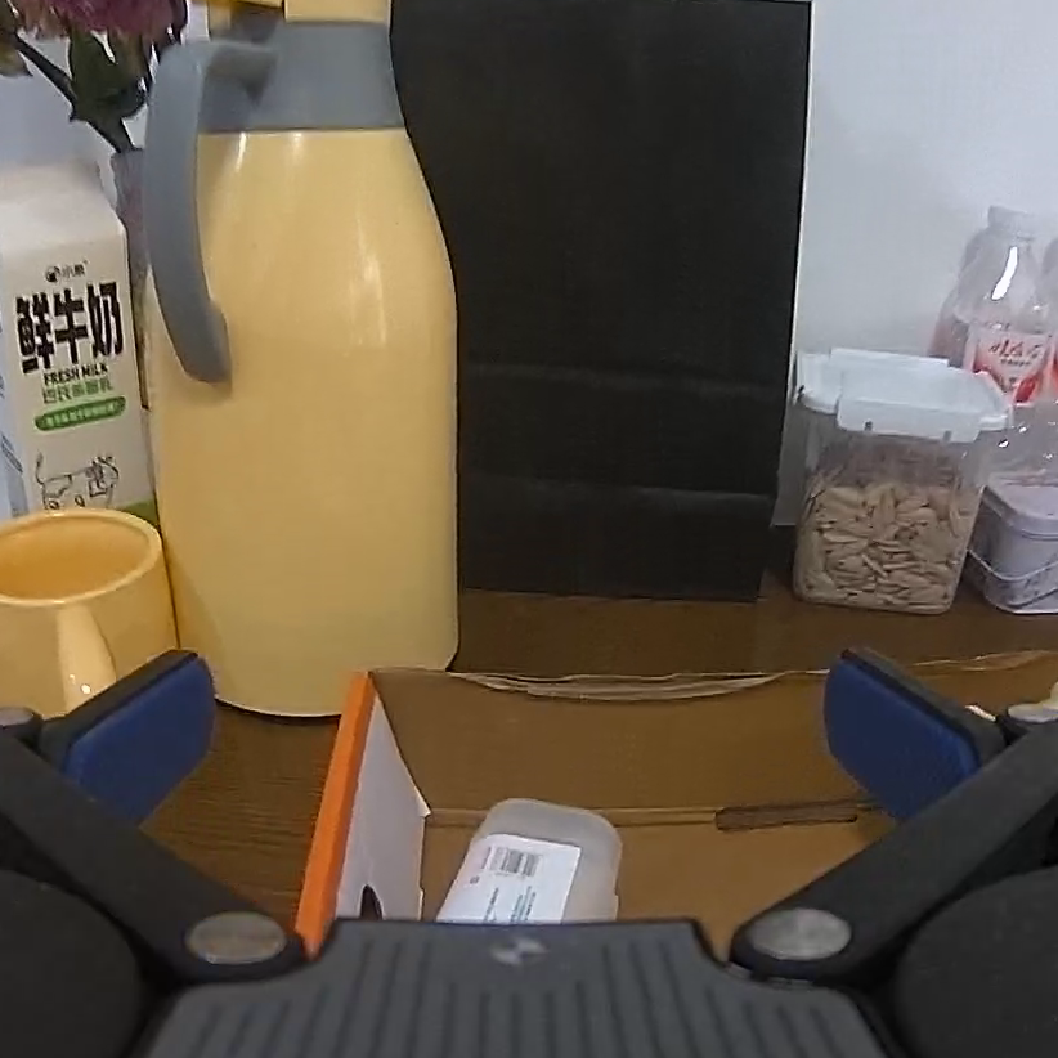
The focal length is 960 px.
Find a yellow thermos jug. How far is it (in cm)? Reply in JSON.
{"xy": [303, 296], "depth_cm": 35.8}
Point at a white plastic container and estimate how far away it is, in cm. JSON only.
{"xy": [1045, 546], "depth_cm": 49.3}
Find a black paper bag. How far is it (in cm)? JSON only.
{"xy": [609, 151], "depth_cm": 47.4}
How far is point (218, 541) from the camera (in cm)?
38.3
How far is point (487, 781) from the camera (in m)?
0.338
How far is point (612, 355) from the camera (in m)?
0.501
